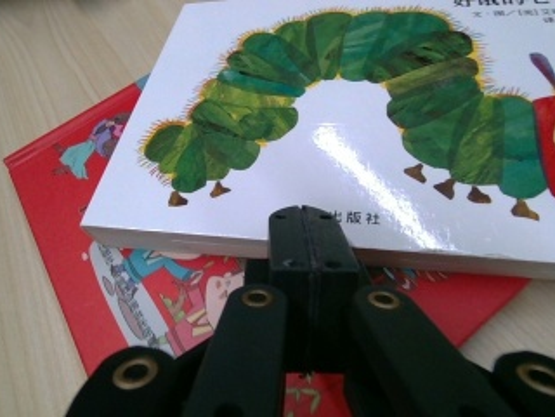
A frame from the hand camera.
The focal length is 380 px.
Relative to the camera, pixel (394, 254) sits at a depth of 4.2 inches.
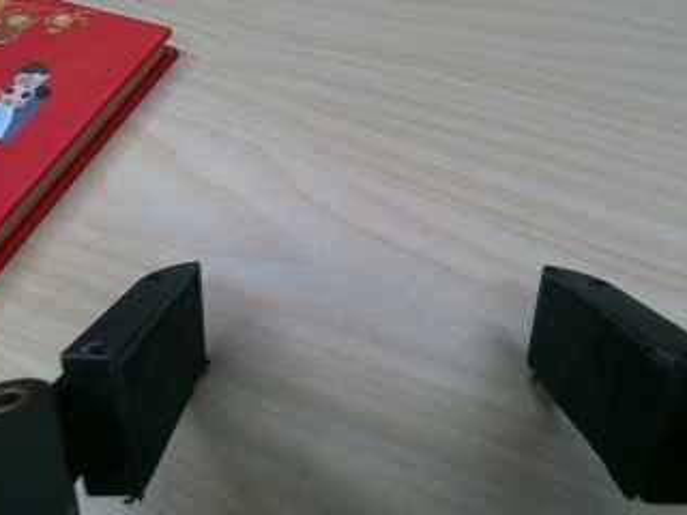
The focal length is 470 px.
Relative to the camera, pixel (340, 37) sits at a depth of 6.3 inches.
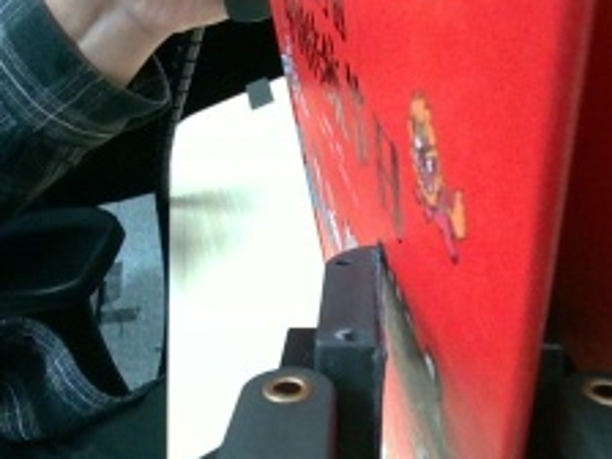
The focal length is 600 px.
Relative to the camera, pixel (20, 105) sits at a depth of 12.4 inches.
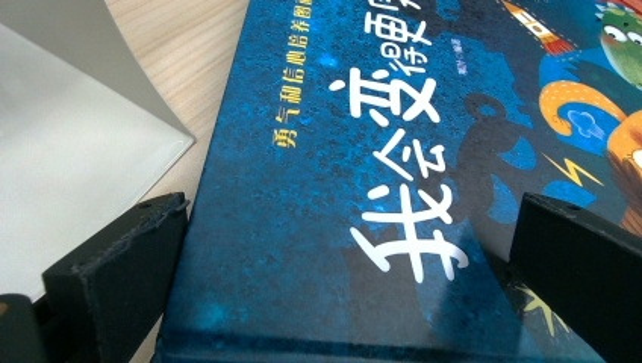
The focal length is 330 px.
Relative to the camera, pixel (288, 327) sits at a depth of 2.9 inches.
